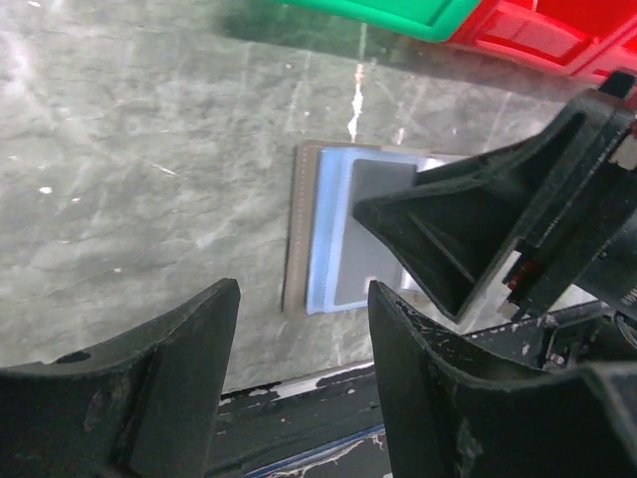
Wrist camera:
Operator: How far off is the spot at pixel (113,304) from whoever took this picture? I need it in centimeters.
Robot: 18.3cm
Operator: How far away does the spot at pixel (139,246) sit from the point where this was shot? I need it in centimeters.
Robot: 18.2cm
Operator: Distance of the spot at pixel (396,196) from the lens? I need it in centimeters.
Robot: 18.4cm
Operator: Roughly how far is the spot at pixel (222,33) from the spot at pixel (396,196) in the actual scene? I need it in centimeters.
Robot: 10.9cm
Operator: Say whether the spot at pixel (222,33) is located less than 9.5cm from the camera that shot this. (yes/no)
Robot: no
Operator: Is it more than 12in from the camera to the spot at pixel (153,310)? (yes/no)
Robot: no
